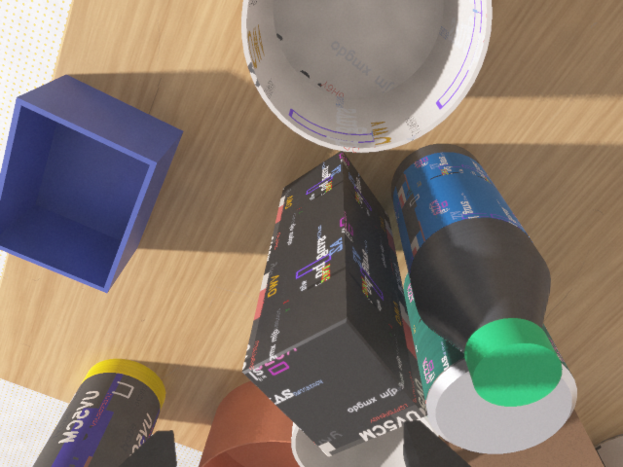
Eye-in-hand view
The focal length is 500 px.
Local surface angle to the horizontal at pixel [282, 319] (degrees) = 90
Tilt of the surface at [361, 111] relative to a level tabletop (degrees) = 88
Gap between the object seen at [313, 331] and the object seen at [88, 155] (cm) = 6.9
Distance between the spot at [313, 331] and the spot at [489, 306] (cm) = 6.7
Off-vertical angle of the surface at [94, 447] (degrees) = 0
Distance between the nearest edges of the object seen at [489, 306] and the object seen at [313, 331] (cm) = 0.6
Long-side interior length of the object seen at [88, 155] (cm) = 8.8
